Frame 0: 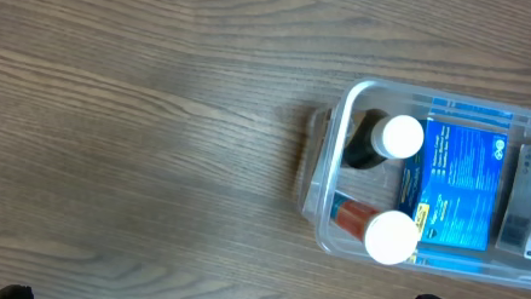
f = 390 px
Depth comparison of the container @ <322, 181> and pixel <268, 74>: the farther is pixel <268, 74>.
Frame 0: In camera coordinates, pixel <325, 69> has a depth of 39 cm.
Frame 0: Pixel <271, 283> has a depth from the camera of 38 cm.
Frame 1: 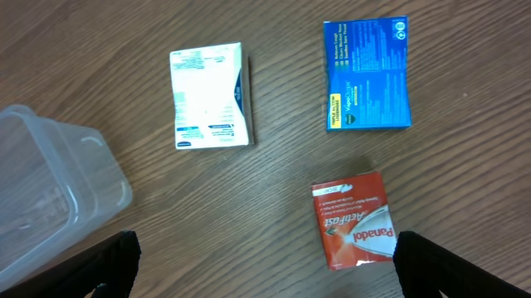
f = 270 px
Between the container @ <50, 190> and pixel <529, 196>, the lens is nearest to pixel <529, 196>.
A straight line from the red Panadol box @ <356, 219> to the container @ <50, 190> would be 39 cm long.
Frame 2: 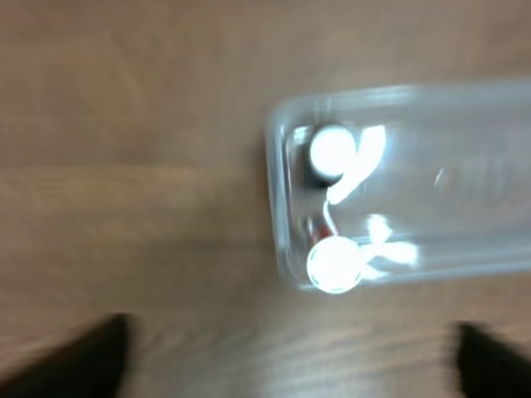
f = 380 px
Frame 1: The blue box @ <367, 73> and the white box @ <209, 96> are 16 cm apart.
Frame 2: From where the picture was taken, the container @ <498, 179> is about 34 cm away.
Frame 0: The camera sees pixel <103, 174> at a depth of 34 cm.
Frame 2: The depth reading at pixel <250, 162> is 35 cm.
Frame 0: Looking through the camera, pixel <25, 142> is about 33 cm away.
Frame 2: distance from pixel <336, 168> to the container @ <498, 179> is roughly 21 cm
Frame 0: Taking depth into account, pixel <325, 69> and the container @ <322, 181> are 14 cm apart.
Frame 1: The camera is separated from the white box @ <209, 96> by 29 cm.
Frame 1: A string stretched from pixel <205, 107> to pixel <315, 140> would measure 13 cm.
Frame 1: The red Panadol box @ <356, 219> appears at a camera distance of 27 cm.
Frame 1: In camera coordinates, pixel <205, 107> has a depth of 29 cm.
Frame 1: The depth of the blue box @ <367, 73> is 27 cm.
